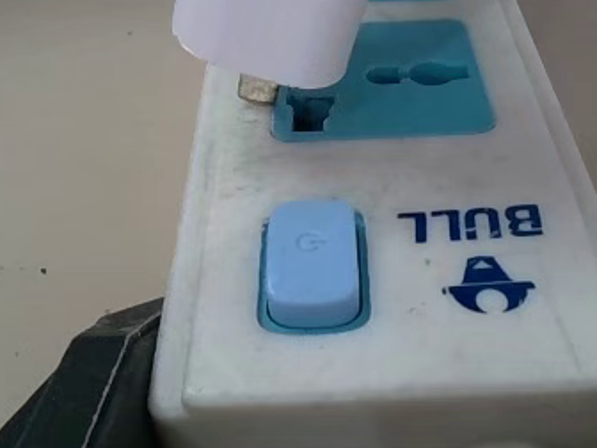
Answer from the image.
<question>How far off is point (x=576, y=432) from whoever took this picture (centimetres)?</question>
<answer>Approximately 7.2 cm.</answer>
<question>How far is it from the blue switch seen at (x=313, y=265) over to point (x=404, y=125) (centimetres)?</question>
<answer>Roughly 2.9 cm in a straight line.</answer>
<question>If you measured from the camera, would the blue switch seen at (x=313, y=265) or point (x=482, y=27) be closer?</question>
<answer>The closer one is the blue switch seen at (x=313, y=265).</answer>
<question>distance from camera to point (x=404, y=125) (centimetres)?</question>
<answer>That's 9.6 cm.</answer>
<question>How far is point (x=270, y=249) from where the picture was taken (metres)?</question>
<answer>Depth: 0.079 m.</answer>
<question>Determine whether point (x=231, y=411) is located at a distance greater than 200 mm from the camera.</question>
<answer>No</answer>
